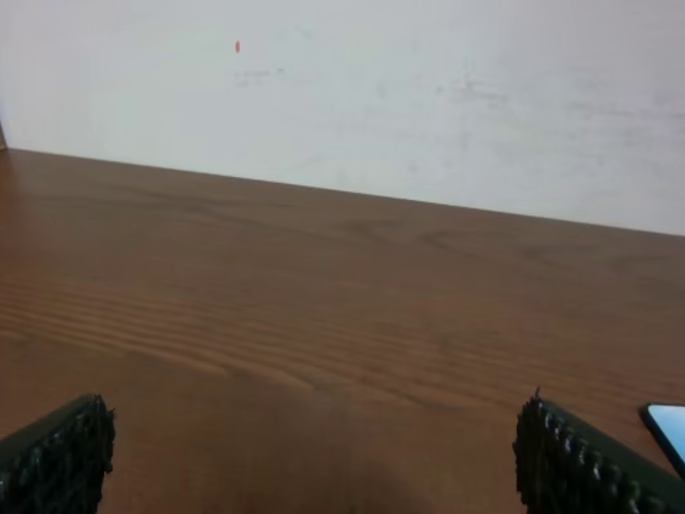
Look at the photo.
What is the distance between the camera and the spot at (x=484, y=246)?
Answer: 526 millimetres
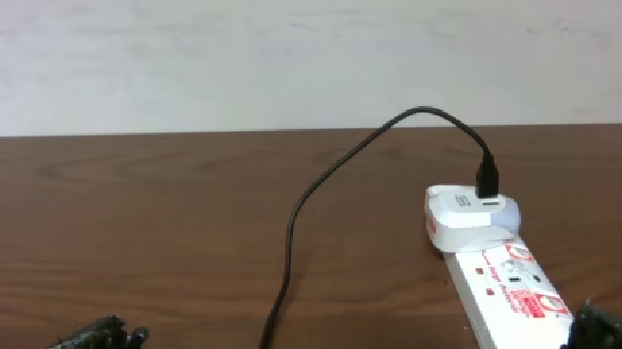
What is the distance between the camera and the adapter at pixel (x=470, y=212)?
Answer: 331 millimetres
